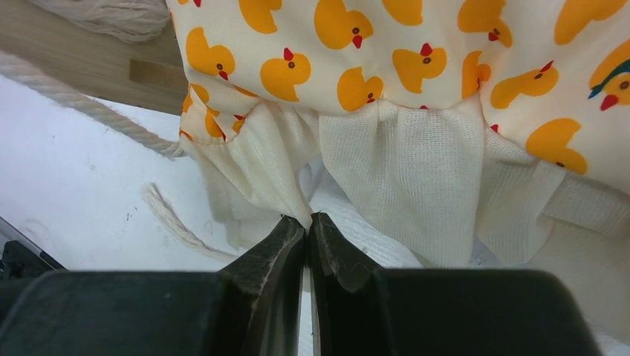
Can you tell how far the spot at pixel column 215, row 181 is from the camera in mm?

146

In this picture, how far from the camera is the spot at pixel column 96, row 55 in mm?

168

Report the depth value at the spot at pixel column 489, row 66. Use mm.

90

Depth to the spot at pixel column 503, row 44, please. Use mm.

83

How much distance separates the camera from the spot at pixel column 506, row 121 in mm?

95

